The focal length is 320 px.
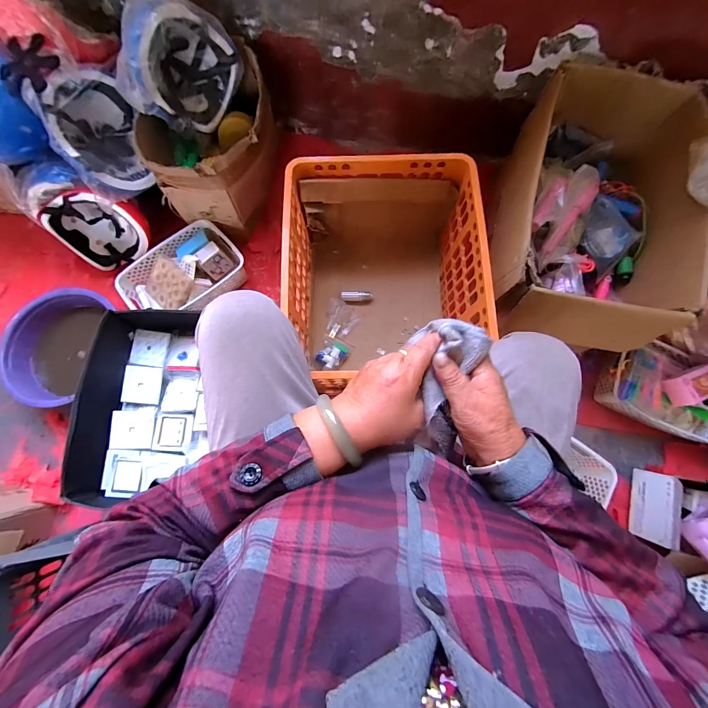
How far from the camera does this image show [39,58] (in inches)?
24.75

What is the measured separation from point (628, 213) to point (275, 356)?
0.858 metres

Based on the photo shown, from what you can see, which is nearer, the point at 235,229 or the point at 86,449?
the point at 86,449

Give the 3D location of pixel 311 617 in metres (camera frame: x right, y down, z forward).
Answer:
(-0.024, 0.147, 0.177)

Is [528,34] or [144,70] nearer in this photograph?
[144,70]

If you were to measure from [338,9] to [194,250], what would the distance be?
0.644 m

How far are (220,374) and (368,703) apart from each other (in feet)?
1.120

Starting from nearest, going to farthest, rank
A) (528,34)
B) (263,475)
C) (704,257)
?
1. (263,475)
2. (704,257)
3. (528,34)

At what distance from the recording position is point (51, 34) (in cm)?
61.9

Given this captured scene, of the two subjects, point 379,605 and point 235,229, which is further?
point 235,229

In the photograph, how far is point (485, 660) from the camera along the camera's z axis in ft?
0.521

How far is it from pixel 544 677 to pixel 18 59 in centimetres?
114.0

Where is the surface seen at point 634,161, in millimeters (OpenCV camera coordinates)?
(695, -478, 784)

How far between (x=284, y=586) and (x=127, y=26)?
2.986 feet

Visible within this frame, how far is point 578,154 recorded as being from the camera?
848 mm

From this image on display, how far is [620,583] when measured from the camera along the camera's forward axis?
244 millimetres

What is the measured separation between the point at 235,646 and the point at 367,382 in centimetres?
19.8

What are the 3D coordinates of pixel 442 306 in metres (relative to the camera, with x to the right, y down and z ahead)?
(0.241, -0.130, 0.859)

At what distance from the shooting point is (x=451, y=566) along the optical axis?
20.5 centimetres

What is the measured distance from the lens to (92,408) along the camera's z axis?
689mm

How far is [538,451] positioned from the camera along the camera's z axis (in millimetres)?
283

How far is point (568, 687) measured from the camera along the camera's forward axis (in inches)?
5.66

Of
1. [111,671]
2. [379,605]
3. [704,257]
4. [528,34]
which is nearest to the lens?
[111,671]
